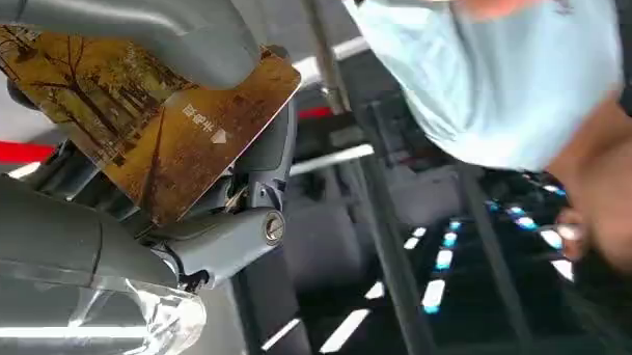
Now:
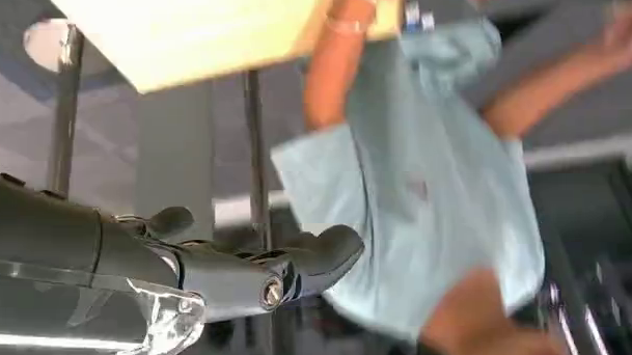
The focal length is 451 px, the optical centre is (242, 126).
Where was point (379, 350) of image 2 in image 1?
[472, 171]
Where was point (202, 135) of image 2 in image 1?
[250, 1]
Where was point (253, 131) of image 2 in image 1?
out of view
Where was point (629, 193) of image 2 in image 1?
out of view
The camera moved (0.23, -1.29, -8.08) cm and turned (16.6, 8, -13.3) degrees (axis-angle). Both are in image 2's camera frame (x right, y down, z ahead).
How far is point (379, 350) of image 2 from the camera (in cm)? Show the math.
Same point in image 1: (472, 171)
Lens distortion: small
Corrected for the turn = (472, 171) rotated by (-16.6, -8, 13.3) degrees = (382, 351)
Parallax in x = 382 - 379 = 3 px, too small to triangulate
Estimated depth ≈ 315.6 cm
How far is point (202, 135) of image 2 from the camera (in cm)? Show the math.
Same point in image 1: (250, 1)
Lens distortion: small
Corrected for the turn = (250, 1) rotated by (-16.6, -8, 13.3) degrees = (201, 131)
Parallax in y = 131 - 135 = -4 px, too small to triangulate
Estimated depth ≈ 126.4 cm
